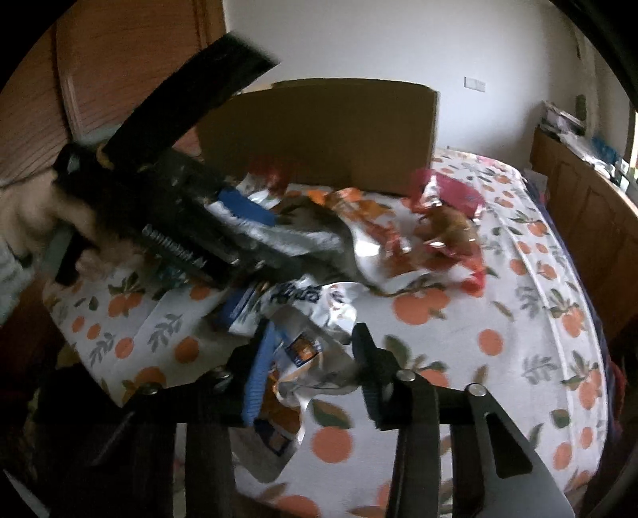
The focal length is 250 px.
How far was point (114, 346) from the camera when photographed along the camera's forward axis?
14.0 cm

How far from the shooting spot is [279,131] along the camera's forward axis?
24.7 cm

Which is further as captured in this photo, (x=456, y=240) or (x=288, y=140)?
(x=288, y=140)

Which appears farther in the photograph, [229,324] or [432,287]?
[432,287]

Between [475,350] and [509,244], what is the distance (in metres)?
0.14

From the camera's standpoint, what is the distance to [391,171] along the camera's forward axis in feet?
0.79

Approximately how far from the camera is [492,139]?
1.35 m

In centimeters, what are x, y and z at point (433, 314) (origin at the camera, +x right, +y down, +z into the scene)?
(8.1, 3.4, 14.8)

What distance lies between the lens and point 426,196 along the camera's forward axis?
197mm

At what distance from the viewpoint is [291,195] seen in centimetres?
27.5

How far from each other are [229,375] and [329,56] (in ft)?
6.75

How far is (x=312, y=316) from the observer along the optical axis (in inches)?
4.64

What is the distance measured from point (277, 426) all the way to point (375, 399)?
42 mm

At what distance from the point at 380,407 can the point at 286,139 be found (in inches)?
10.65

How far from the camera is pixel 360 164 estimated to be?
0.25 meters

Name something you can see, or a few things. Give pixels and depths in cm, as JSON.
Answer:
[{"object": "bed", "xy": [498, 319], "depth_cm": 13.6}]

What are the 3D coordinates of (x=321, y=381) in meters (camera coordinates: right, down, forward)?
(0.004, 0.049, 0.094)

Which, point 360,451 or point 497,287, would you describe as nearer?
point 360,451
